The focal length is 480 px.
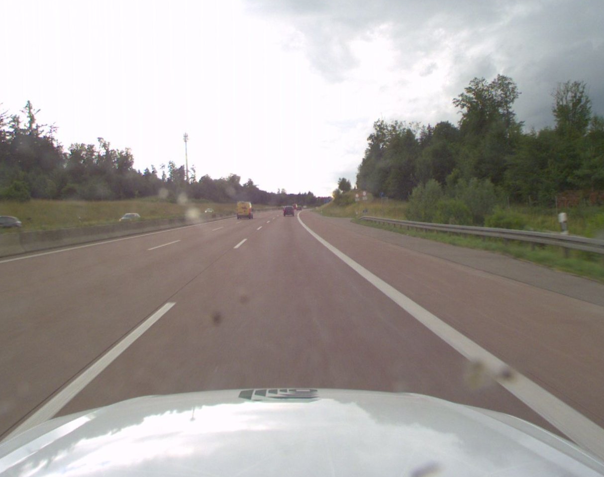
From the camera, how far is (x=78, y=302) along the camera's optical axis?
315 inches

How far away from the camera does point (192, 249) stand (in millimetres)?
18507

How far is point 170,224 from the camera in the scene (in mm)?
43189

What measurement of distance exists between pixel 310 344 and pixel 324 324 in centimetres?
115

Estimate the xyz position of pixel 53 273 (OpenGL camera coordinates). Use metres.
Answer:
(-6.34, -0.87, -11.97)

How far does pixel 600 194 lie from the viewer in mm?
46819

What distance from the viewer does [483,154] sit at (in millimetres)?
69493

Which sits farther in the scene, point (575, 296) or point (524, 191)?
point (524, 191)

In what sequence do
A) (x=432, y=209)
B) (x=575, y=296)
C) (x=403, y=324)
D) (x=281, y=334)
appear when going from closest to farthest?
1. (x=281, y=334)
2. (x=403, y=324)
3. (x=575, y=296)
4. (x=432, y=209)

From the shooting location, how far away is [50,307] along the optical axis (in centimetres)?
769

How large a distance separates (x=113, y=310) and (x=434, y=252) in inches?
460

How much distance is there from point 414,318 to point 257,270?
6.02 metres

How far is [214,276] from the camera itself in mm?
11253

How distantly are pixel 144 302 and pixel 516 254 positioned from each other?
36.6ft

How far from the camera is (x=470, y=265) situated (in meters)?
12.9

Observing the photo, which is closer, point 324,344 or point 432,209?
point 324,344

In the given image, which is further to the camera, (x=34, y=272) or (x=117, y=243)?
(x=117, y=243)

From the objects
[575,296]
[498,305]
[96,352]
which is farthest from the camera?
[575,296]

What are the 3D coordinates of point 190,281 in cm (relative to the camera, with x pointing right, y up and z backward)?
(-245, -90, -1044)

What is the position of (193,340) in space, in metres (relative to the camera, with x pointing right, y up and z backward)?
(-1.32, -1.19, -5.76)

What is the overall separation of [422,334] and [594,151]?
51.6m

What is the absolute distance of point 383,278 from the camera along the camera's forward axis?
10745 millimetres

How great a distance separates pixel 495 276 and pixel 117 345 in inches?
329
